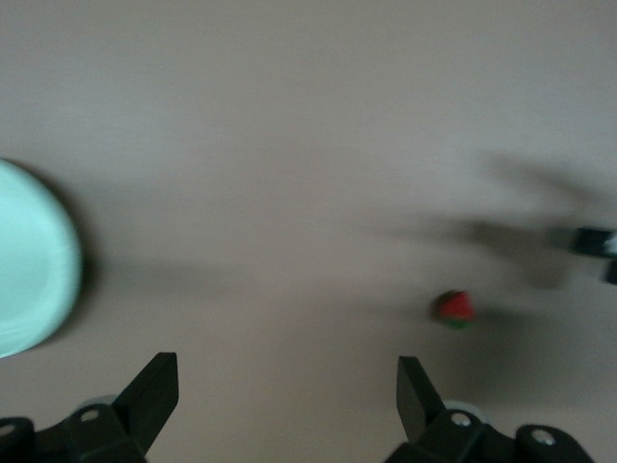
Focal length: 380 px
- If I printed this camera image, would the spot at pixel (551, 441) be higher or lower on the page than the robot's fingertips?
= lower
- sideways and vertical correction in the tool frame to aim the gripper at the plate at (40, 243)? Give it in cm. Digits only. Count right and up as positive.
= -25.2, 3.7
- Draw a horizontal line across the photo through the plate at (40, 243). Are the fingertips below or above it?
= below
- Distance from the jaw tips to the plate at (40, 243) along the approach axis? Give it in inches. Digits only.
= 7.8
